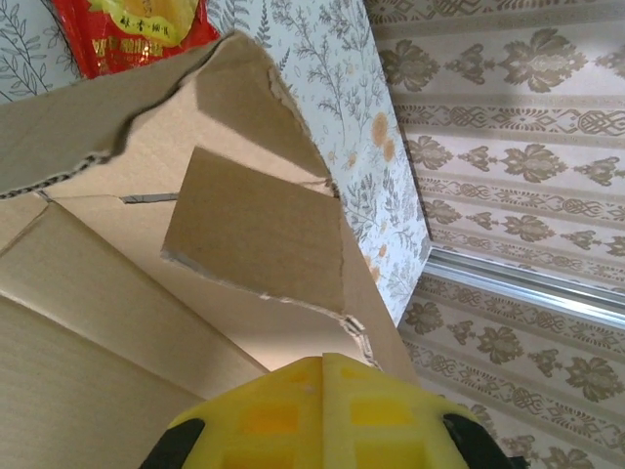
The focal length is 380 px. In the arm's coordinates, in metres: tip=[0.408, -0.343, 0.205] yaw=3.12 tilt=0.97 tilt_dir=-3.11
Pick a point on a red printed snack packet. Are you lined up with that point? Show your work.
Red printed snack packet: pixel (137, 34)
Going straight down, the gripper lands at: (20, 227)
Error right in the picture: about 0.068 m
Error up in the picture: about 0.088 m
Picture right, in the arm's axes = (cos(yaw), sin(yaw)) = (cos(3.12), sin(3.12)) = (-1.000, 0.022)
Picture up, in the arm's axes = (-sin(yaw), cos(yaw)) = (-0.022, -1.000)
Move = error right * picture right + error up * picture up = 0.068 * (-1.000, 0.022) + 0.088 * (-0.022, -1.000) = (-0.070, -0.087) m
Target = tip + move = (0.408, -0.343) + (-0.070, -0.087) = (0.338, -0.430) m
Length of the move = sqrt((-0.070)^2 + (-0.087)^2) = 0.112 m
Lined up (within 0.02 m)? 0.112 >= 0.02, so no
